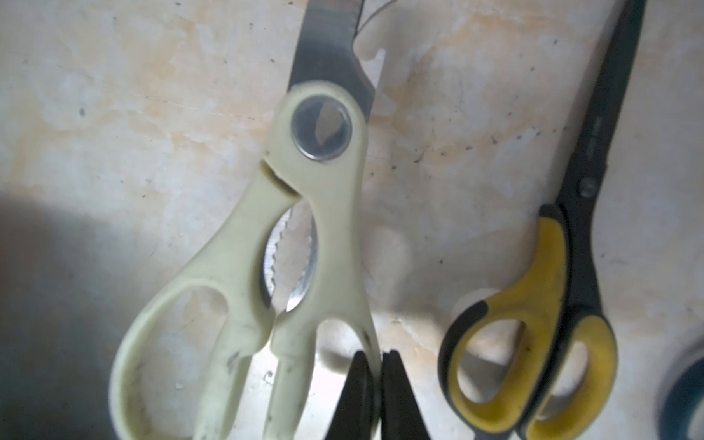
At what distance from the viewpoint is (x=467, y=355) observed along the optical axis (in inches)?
4.44

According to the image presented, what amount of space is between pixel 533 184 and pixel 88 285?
20.4cm

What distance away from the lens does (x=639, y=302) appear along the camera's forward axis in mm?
103

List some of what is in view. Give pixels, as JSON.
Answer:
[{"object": "cream scissors", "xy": [307, 231]}]

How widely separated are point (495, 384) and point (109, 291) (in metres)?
0.182

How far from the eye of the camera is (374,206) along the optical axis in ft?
0.362

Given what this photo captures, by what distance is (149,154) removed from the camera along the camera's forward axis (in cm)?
11.8

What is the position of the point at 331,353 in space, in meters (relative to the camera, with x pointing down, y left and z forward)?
(0.056, 0.009, 0.119)

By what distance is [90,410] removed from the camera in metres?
0.136

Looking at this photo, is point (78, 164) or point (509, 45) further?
point (78, 164)

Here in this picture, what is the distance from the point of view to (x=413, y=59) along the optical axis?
0.337 ft

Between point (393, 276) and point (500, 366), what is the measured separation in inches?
2.33

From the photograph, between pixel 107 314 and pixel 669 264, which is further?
pixel 107 314

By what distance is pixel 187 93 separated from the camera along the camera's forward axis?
0.114 meters

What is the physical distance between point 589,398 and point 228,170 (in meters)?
0.174

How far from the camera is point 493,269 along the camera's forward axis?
108 mm

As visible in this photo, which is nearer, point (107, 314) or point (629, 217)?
point (629, 217)

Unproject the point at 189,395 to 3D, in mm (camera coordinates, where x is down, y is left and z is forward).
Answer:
(79, 78, 129)
